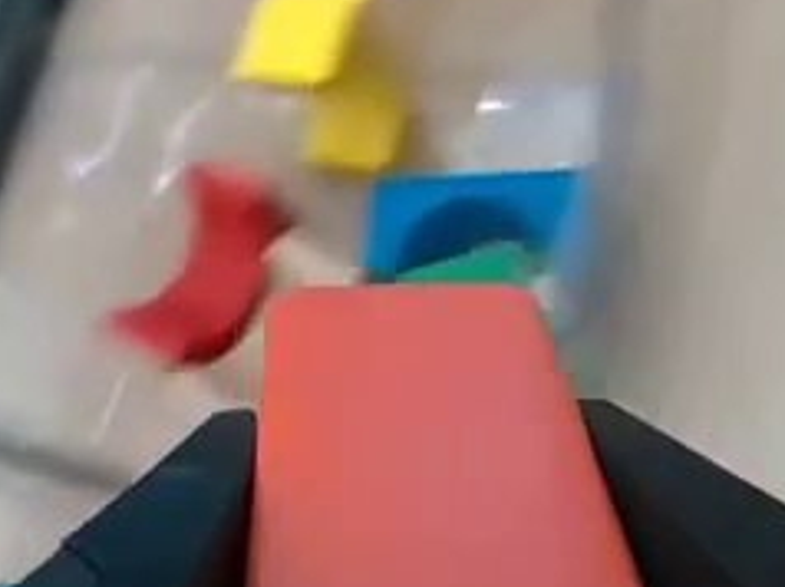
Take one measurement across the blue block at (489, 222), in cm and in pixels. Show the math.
Physical size ≈ 6.0 cm
Edges: (366, 228), (583, 219)
Apparent size = √((583 − 366)² + (228 − 219)²) = 217 px
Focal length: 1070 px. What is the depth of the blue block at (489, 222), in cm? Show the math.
Distance = focal length × physical size ÷ apparent size = 1070 × 6.0 ÷ 217 = 29.6 cm
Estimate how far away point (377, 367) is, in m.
0.106
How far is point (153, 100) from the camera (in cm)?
39.8
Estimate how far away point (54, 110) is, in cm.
41.6
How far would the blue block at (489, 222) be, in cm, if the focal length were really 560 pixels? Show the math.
Distance = focal length × physical size ÷ apparent size = 560 × 6.0 ÷ 217 = 15.5 cm
